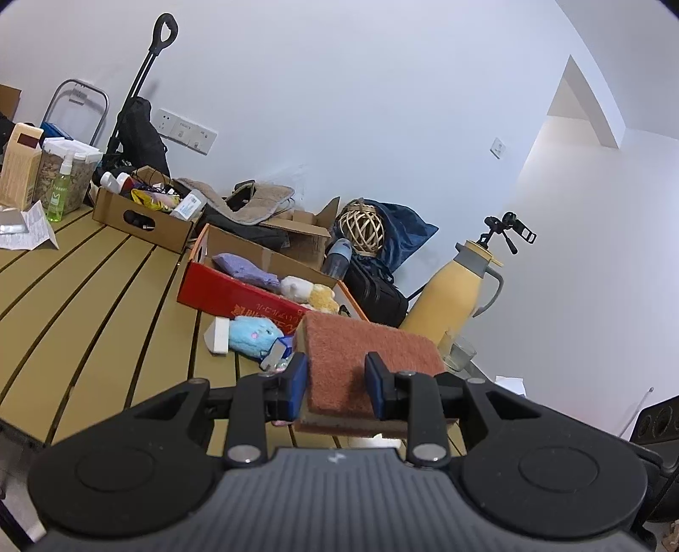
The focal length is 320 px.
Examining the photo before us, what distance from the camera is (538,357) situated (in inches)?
75.32

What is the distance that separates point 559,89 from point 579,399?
2.392 metres

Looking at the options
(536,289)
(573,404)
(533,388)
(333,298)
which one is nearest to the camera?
(333,298)

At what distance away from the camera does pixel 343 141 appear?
115.4 centimetres

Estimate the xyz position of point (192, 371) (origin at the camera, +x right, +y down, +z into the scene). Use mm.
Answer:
(-167, 101, 327)

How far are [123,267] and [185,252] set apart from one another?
18.5 cm

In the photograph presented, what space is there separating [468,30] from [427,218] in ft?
3.263

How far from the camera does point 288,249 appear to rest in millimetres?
870

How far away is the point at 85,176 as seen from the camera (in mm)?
441

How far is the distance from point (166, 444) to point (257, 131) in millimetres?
1181

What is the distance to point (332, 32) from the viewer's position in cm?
94.2

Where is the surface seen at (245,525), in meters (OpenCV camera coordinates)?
(-0.015, 0.040, 0.039)

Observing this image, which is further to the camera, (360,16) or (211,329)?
(360,16)

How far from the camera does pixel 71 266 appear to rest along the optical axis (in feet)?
1.086

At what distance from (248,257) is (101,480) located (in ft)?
2.079

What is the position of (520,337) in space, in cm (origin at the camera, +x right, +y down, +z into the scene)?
(137.2, 40.3, 207.3)

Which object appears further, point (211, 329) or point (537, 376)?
point (537, 376)

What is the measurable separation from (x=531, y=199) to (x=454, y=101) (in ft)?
5.286

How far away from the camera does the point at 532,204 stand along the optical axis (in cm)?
229.8

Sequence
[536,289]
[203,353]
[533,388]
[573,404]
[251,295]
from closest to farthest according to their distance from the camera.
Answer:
[203,353], [251,295], [573,404], [533,388], [536,289]

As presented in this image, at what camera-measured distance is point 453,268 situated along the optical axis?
0.716 m

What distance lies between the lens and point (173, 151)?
3.198 ft

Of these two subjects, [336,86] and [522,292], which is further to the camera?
[522,292]
